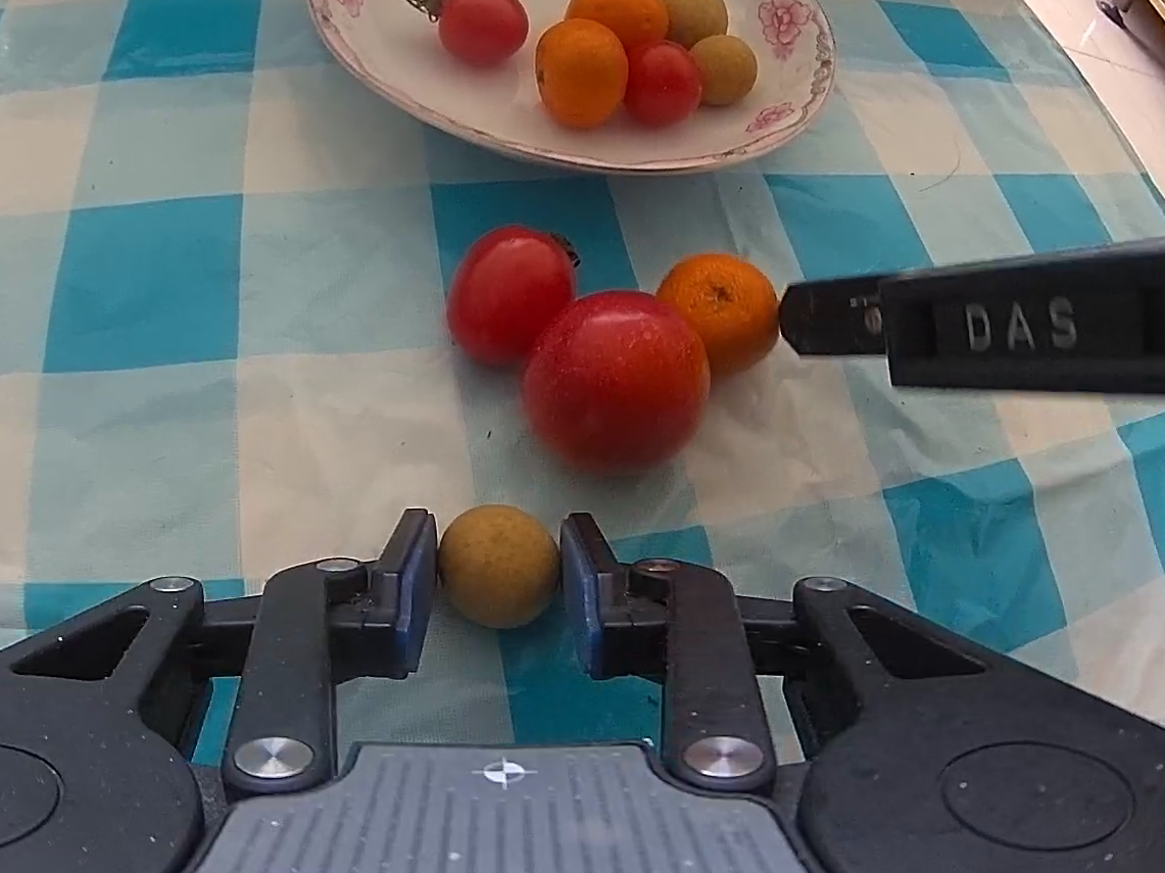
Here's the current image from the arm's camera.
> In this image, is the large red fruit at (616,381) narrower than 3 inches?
yes
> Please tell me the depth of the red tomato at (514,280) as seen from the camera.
7.2 inches
